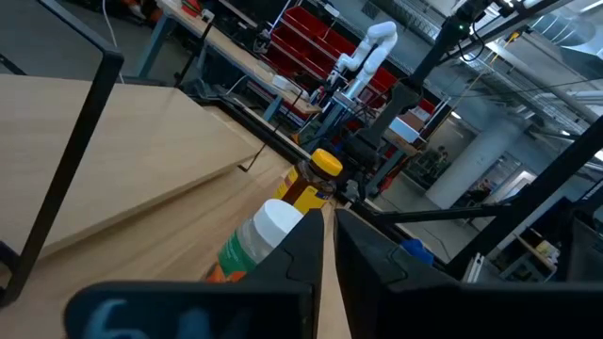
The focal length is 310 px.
how far r the fingers from the bottle at (306, 188)
Roughly is fine.
Measured at the fingertips, my distance to the bottle at (306, 188) is 0.32m.
